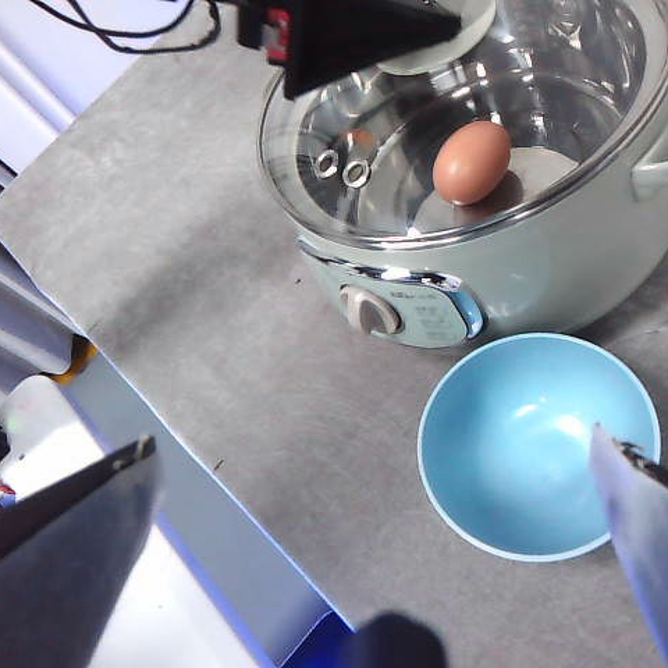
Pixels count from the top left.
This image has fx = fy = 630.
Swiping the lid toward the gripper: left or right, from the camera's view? left
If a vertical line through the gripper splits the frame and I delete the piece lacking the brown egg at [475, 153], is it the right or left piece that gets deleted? left
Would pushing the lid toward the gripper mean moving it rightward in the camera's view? no
